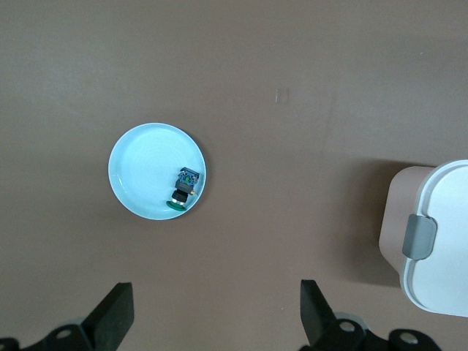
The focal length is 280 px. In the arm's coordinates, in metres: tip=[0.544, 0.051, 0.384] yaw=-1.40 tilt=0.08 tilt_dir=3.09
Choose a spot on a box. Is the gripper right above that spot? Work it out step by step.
Box: at (439, 249)
Where the gripper would land: (234, 177)
Gap right in the picture: about 0.301 m
Gap up in the picture: about -0.087 m
Picture right, in the arm's axes = (cos(yaw), sin(yaw)) = (cos(-1.40), sin(-1.40)) = (0.170, -0.985)
Picture up, in the arm's axes = (-sin(yaw), cos(yaw)) = (0.985, 0.170)
Move = gap right * picture right + gap up * picture up = 0.301 * (0.170, -0.985) + (-0.087) * (0.985, 0.170) = (-0.035, -0.311) m
Target = tip + move = (0.544, 0.051) + (-0.035, -0.311) = (0.509, -0.260) m
Distance to move = sqrt((-0.035)^2 + (-0.311)^2) = 0.313 m
Lined up (within 0.02 m)? 0.313 >= 0.02, so no
